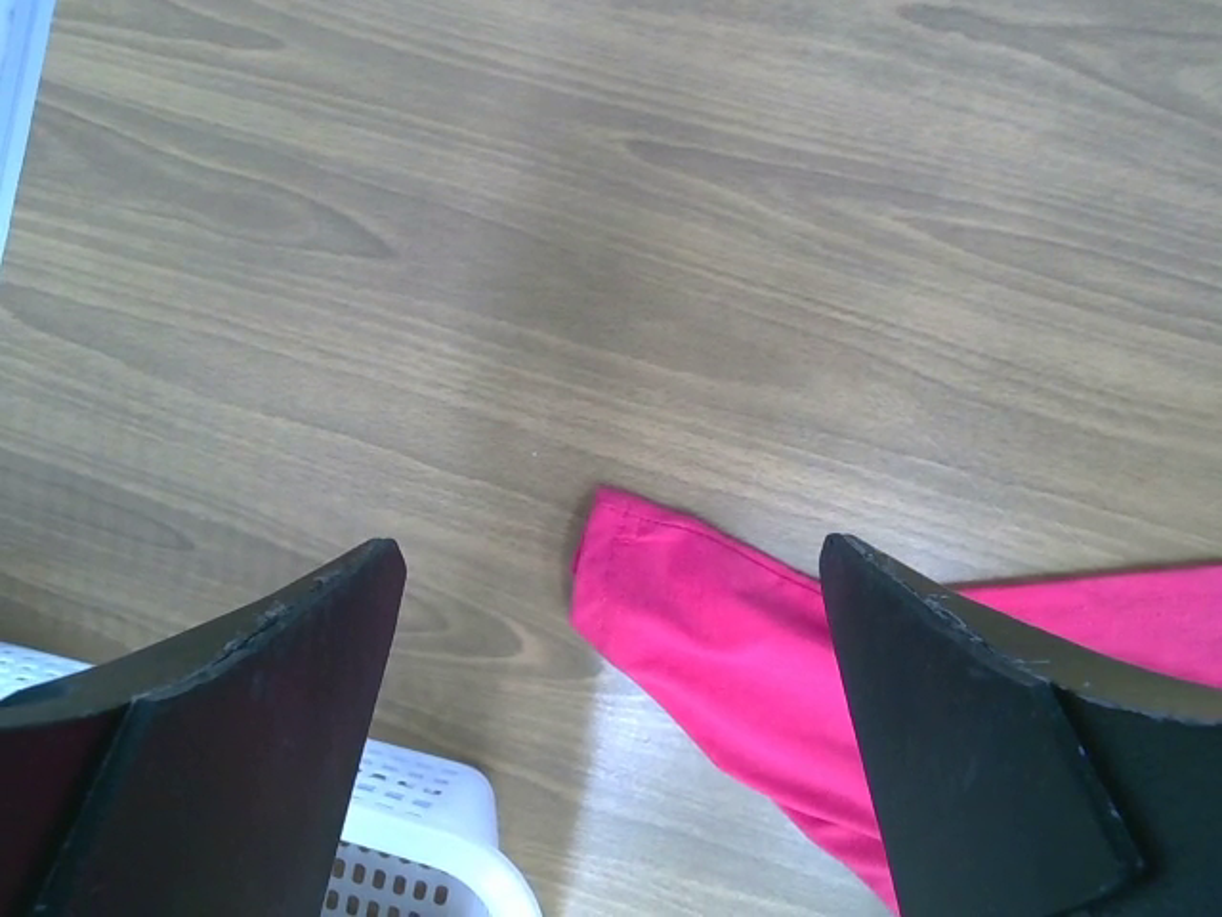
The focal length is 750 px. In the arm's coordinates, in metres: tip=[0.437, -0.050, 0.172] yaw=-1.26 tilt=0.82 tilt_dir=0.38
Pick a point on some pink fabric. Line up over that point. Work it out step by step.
Pink fabric: pixel (718, 629)
Going straight down, the gripper lands at: (640, 471)
Offset right in the image ≈ 0.031 m
Offset up in the image ≈ -0.066 m
Image right, in the arm's axes = (cos(yaw), sin(yaw)) = (cos(-1.26), sin(-1.26)) = (0.306, -0.952)
Image up, in the arm's axes = (-sin(yaw), cos(yaw)) = (0.952, 0.306)
Move = offset right × image right + offset up × image up = 0.031 × (0.306, -0.952) + (-0.066) × (0.952, 0.306) = (-0.053, -0.050) m
Goal = tip + move = (0.437, -0.050) + (-0.053, -0.050) = (0.384, -0.100) m
Distance to move = √((-0.053)² + (-0.050)²) = 0.073 m
Lined up to begin with (within 0.02 m)? 0.073 ≥ 0.02, so no
